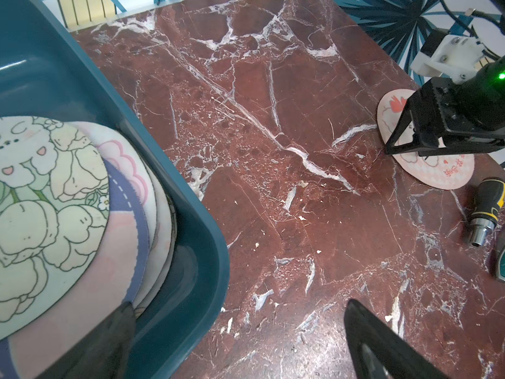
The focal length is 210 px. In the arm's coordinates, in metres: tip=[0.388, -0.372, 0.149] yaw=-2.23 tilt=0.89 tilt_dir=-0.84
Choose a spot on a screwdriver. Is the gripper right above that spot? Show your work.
Screwdriver: at (491, 194)
Going straight down, the gripper lands at: (221, 300)
Gap right in the image ≈ 0.393 m
Gap up in the image ≈ 0.120 m
Image right, in the arm's axes = (cos(yaw), sin(yaw)) = (cos(-2.23), sin(-2.23)) = (-0.612, -0.790)
Image up, in the arm's axes = (-sin(yaw), cos(yaw)) = (0.790, -0.612)
Move = gap right * image right + gap up * image up = 0.393 * (-0.612, -0.790) + 0.120 * (0.790, -0.612) = (-0.146, -0.384) m
Goal = tip + move = (0.388, -0.372) + (-0.146, -0.384) = (0.242, -0.756) m
Distance to move = sqrt((-0.146)^2 + (-0.384)^2) = 0.411 m
Lined up (within 0.02 m)? 0.411 >= 0.02, so no
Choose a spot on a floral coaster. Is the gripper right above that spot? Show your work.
Floral coaster: at (24, 184)
Going straight down, the gripper lands at: (221, 300)
Gap right in the image ≈ -0.165 m
Gap up in the image ≈ 0.082 m
Image right, in the arm's axes = (cos(yaw), sin(yaw)) = (cos(-2.23), sin(-2.23)) = (-0.612, -0.790)
Image up, in the arm's axes = (-sin(yaw), cos(yaw)) = (0.790, -0.612)
Move = gap right * image right + gap up * image up = -0.165 * (-0.612, -0.790) + 0.082 * (0.790, -0.612) = (0.166, 0.080) m
Goal = tip + move = (0.388, -0.372) + (0.166, 0.080) = (0.554, -0.292) m
Distance to move = sqrt(0.166^2 + 0.080^2) = 0.184 m
Lined up (within 0.02 m)? 0.184 >= 0.02, so no
